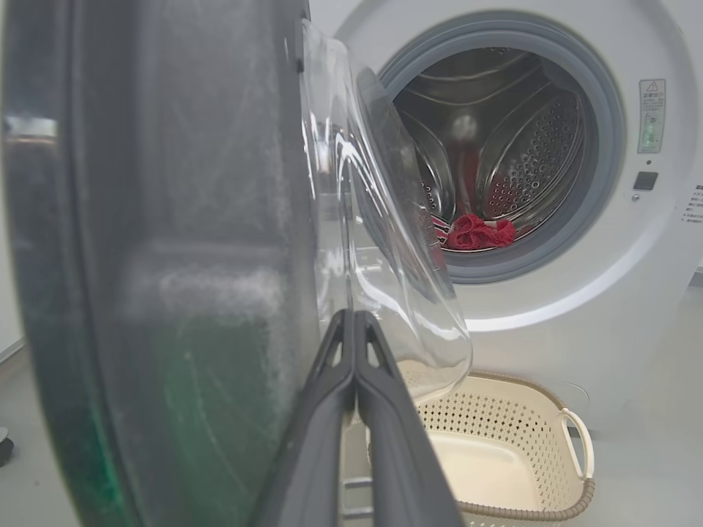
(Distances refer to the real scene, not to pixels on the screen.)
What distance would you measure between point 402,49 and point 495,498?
0.628 m

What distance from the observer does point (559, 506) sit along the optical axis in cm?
44.6

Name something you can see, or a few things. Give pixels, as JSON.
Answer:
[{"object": "drum", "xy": [531, 146]}]

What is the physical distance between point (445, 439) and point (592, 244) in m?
0.393

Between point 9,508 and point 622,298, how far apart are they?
0.958m

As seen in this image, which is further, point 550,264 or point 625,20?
point 550,264

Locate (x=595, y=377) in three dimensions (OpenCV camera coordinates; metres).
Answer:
(0.374, 0.174, 0.534)

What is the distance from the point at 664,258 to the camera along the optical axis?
429 millimetres

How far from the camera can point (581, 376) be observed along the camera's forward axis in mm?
538

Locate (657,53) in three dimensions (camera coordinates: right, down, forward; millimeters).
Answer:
(302, -208, 346)

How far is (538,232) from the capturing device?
19.16 inches

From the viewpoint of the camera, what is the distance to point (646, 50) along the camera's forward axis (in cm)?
34.9

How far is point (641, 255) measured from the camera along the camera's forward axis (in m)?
0.435

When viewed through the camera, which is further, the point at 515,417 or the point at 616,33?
the point at 515,417

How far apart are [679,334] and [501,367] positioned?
63.1 cm

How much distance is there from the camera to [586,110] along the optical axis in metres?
0.397

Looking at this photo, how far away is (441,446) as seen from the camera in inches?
23.56

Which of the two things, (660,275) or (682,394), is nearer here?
(660,275)
